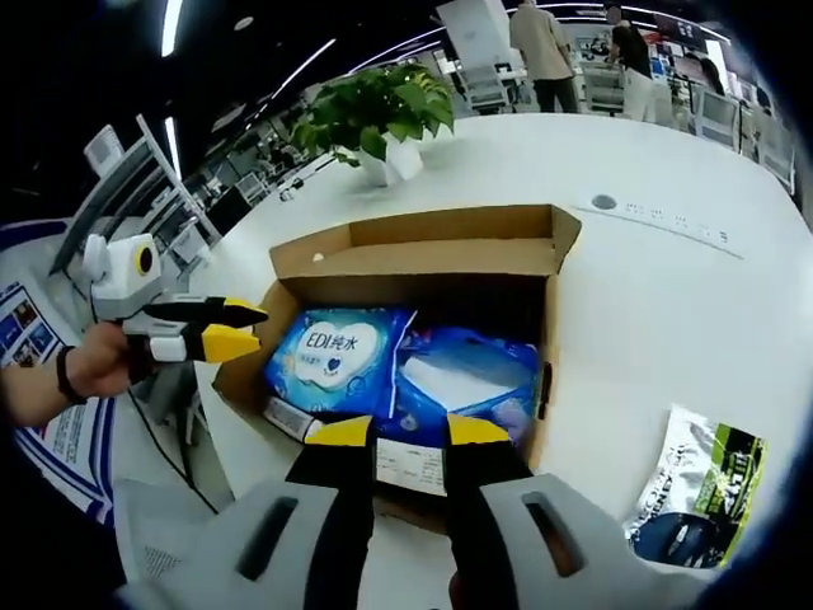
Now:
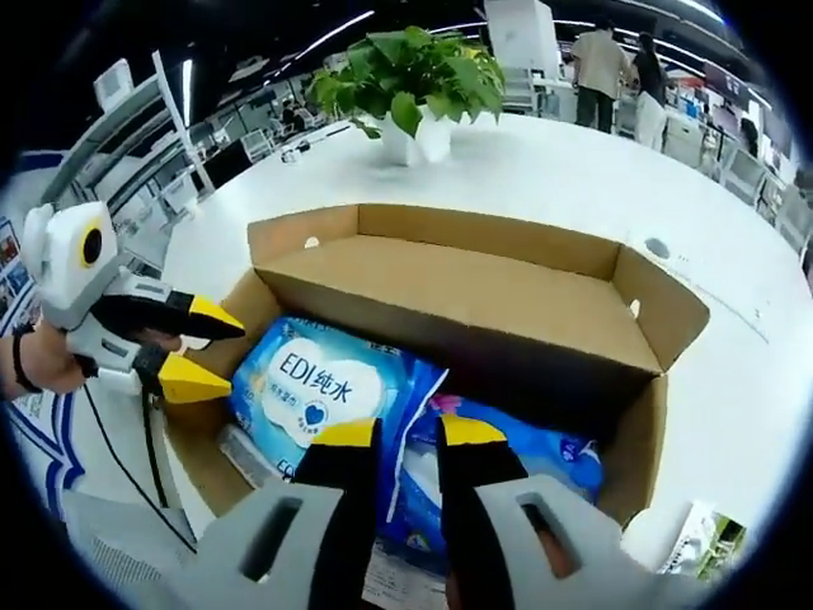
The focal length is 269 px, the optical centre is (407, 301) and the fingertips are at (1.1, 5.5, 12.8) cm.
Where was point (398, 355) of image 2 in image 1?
[385, 311]
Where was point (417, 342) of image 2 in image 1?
[397, 298]
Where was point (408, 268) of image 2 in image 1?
[387, 258]
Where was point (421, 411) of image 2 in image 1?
[404, 335]
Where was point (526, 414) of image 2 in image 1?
[479, 328]
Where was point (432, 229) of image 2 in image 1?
[409, 229]
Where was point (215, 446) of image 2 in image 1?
[259, 415]
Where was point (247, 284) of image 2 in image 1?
[274, 293]
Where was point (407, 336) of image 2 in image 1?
[389, 296]
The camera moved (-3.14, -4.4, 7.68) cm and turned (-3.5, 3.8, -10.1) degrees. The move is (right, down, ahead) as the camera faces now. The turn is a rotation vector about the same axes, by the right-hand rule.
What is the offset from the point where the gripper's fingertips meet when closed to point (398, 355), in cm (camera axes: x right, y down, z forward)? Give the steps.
In image 1: (385, 311)
Lens distortion: small
With the camera's turn undone = (385, 311) rotated by (3.5, -3.8, 10.1) degrees = (367, 289)
Shift in y = 289 - 355 = -66 px
Pixels from centre = 289 - 301 = -12 px
Depth = (focal length · move down - pixels from centre · move ahead) / shift = (269 · (-4.4) - (-12) · 7.68) / (-66) = (-1183.6 - (-92.16)) / (-66) = -1091.44 / (-66) = 16.5 cm
Right of the camera = (x - centre x) · depth / focal length = (398 - 407) · 16.5 / 269 = -0.6 cm
Down from the camera = (y - centre y) · depth / focal length = (355 - 301) · 16.5 / 269 = 3.3 cm
From the fingertips = (right, down, depth) - fingertips = (-0.6, 3.3, 16.5) - (1.1, 5.5, 12.8) = (-1.7, -2.2, 3.7) cm
Between the fingers? no
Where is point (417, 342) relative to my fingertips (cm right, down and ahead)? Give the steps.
In image 1: (397, 298)
Lens distortion: small
With the camera's turn undone = (397, 298) rotated by (3.5, -3.8, 10.1) degrees = (381, 278)
Shift in y = 278 - 342 = -64 px
Pixels from centre = 278 - 301 = -23 px
Depth = (focal length · move down - pixels from centre · move ahead) / shift = (269 · (-4.4) - (-23) · 7.68) / (-64) = (-1183.6 - (-176.64)) / (-64) = -1006.96 / (-64) = 15.7 cm
Right of the camera = (x - centre x) · depth / focal length = (417 - 407) · 15.7 / 269 = 0.6 cm
Down from the camera = (y - centre y) · depth / focal length = (342 - 301) · 15.7 / 269 = 2.4 cm
From the fingertips = (right, down, depth) - fingertips = (0.6, 2.4, 15.7) - (1.1, 5.5, 12.8) = (-0.5, -3.1, 2.9) cm
Between the fingers? no
